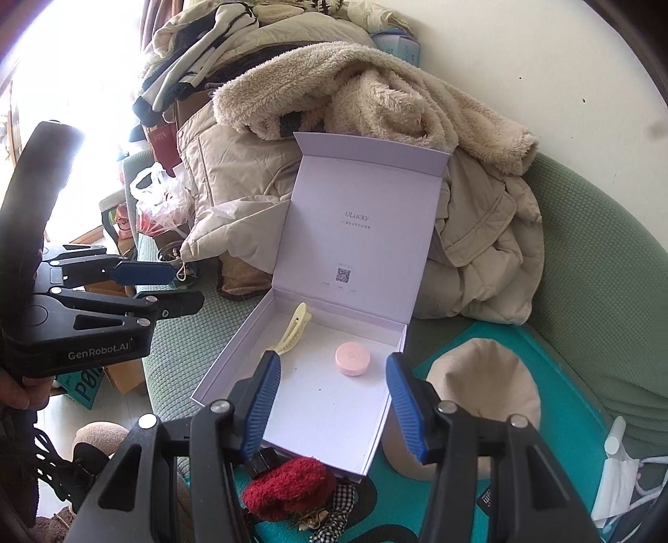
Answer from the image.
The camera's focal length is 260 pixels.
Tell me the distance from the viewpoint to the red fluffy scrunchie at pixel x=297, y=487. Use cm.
17.8 cm
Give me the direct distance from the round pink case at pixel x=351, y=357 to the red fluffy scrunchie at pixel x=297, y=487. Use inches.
8.2 in
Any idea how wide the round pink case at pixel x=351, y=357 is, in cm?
5.2 cm
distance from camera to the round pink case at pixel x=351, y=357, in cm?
36.1 cm
